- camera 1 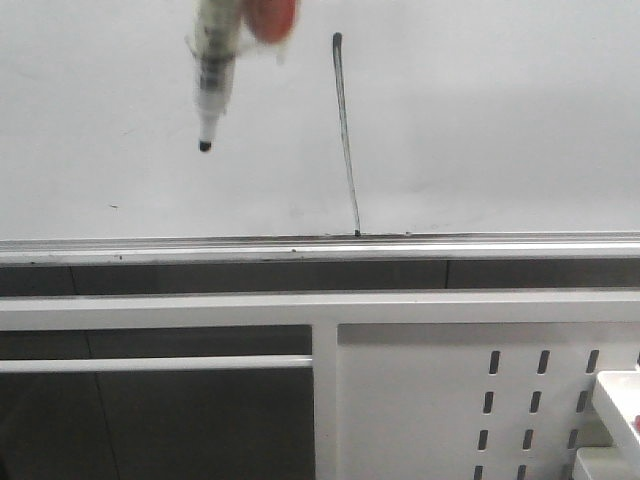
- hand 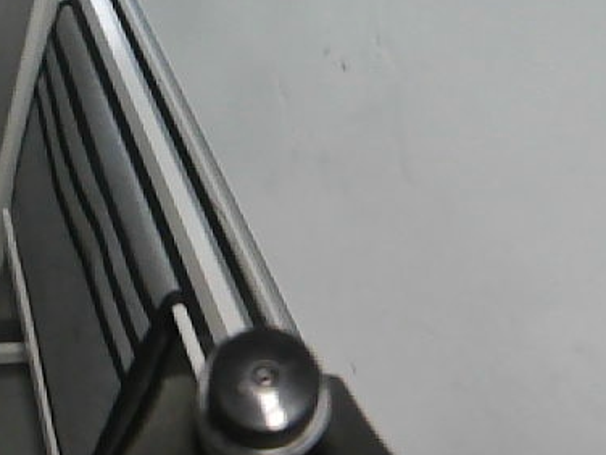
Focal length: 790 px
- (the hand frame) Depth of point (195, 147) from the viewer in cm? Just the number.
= 51.9
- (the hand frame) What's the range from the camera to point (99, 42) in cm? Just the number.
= 67.8
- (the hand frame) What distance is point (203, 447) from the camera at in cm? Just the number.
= 9.2
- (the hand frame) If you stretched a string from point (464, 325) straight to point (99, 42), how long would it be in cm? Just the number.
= 47.8
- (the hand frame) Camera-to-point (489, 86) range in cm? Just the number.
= 31.1
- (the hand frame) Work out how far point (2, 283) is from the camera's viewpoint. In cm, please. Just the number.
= 110.3
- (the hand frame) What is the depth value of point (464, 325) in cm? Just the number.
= 31.6
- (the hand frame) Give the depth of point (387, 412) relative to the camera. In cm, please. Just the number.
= 35.5
